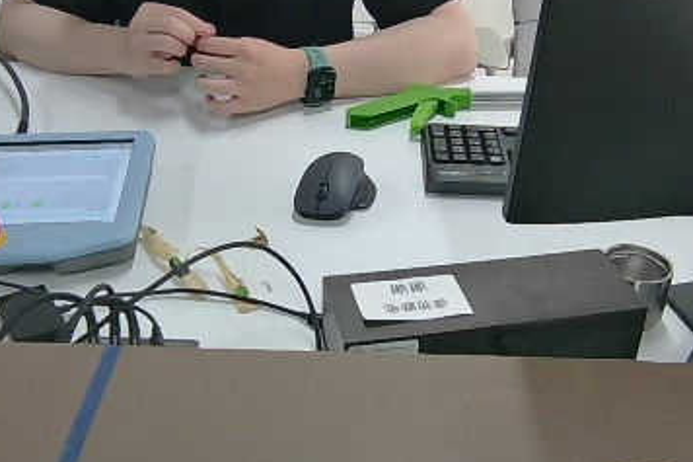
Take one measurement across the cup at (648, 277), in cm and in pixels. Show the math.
Physical size: about 5.8 cm
Edge pixels: (631, 245), (664, 307)
Apparent size = sqrt((664 - 631)^2 + (307 - 245)^2) = 70 px
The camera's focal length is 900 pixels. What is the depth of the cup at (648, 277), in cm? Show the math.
Distance = focal length * physical size / apparent size = 900 * 5.8 / 70 = 74.6 cm
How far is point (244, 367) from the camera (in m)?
0.531
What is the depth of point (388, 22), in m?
1.190
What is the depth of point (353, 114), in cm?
103.9
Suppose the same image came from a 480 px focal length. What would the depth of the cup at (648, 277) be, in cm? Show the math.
Distance = focal length * physical size / apparent size = 480 * 5.8 / 70 = 39.8 cm
